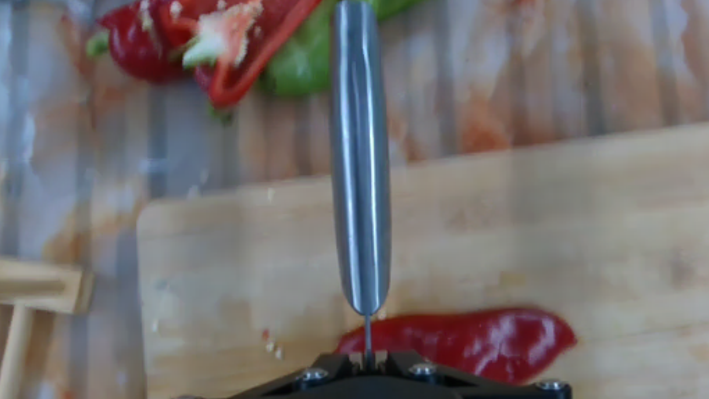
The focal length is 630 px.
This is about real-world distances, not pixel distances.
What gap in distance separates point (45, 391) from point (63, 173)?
0.116m

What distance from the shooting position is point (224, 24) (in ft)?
1.004

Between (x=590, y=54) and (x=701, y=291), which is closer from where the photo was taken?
(x=701, y=291)

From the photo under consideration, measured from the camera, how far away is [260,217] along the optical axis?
32.4cm

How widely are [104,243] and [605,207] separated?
263 millimetres

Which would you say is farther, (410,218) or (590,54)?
(590,54)

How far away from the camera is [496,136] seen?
1.111 ft

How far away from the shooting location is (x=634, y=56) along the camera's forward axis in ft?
1.117

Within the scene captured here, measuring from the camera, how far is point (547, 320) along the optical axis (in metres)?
0.296

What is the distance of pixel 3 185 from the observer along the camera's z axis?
0.354m

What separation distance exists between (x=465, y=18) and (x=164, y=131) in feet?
0.587

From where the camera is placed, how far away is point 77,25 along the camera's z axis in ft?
1.198

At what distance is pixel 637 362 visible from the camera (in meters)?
0.300

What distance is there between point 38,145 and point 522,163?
26.4cm

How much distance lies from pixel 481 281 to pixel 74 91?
0.248 meters

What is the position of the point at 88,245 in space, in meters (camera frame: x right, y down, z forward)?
(-0.143, 0.025, 0.345)

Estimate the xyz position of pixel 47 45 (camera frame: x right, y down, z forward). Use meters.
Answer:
(-0.174, -0.088, 0.365)

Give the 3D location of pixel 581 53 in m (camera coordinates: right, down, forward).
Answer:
(0.125, -0.080, 0.343)

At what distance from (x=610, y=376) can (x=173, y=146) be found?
25.6cm

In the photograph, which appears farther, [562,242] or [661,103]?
[661,103]

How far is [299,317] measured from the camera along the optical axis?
0.315 meters
